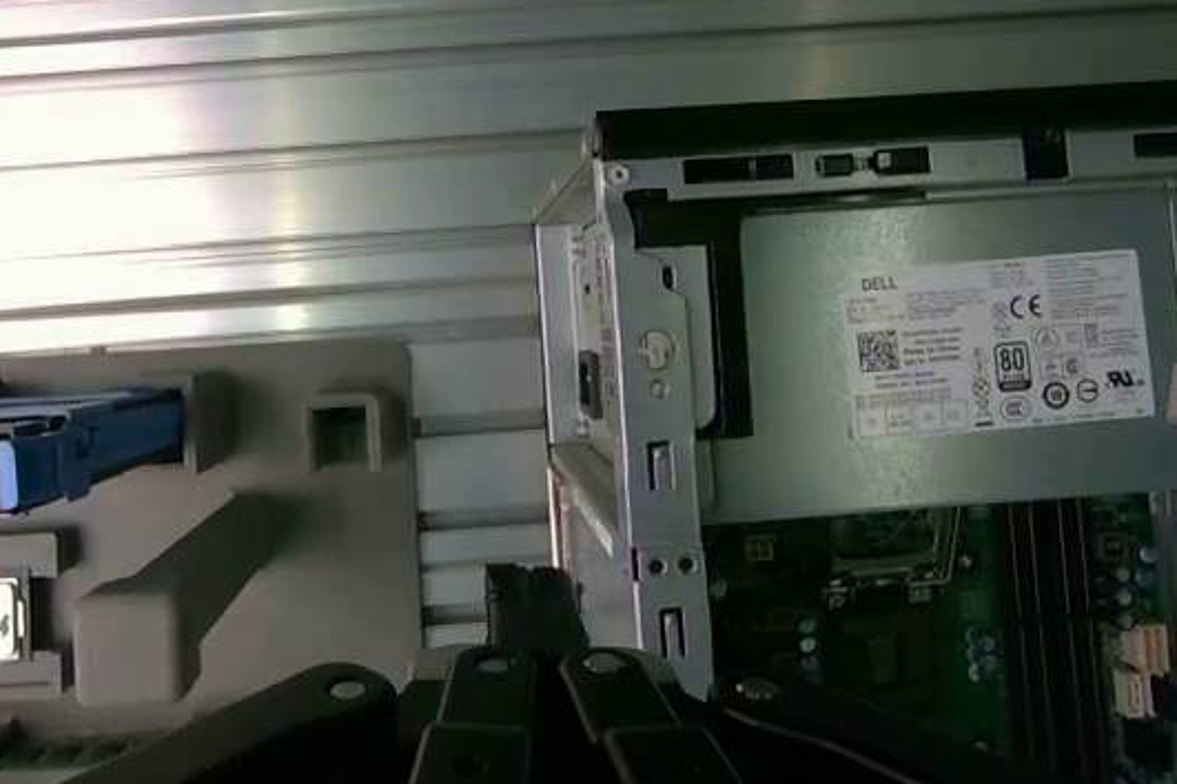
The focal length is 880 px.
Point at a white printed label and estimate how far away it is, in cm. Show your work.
Pixel: (1007, 342)
Opposite edges: (849, 357), (1145, 332)
Size in the image = √((1145 - 849)² + (357 - 332)²) = 297 px
Actual size ≈ 7.6 cm
Distance = focal length · actual size / size in the image = 880 · 7.6 / 297 = 22.5 cm
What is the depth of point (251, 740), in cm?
9.0
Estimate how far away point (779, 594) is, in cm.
34.9
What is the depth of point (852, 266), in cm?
21.8
